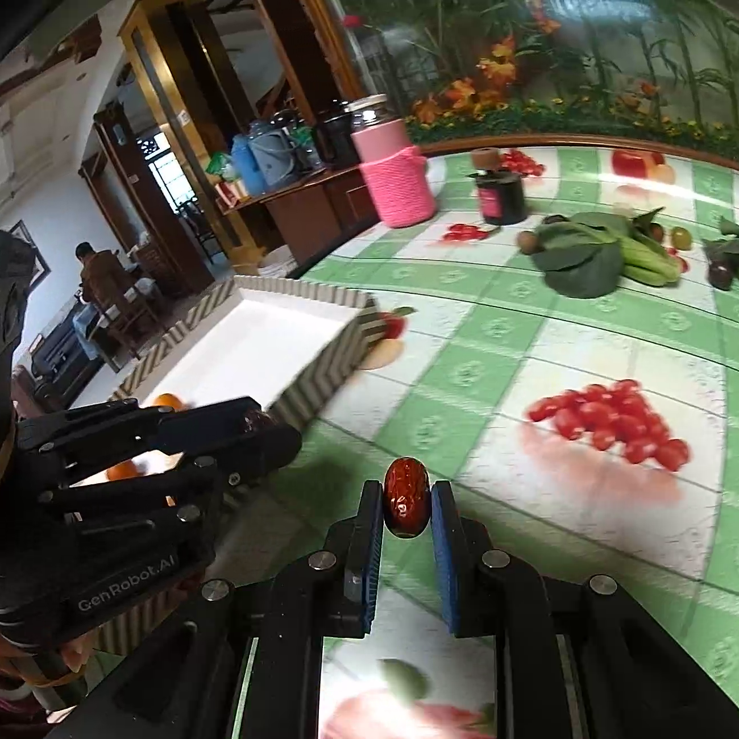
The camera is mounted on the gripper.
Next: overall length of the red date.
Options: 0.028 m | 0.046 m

0.028 m

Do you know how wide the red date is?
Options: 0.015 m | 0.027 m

0.015 m

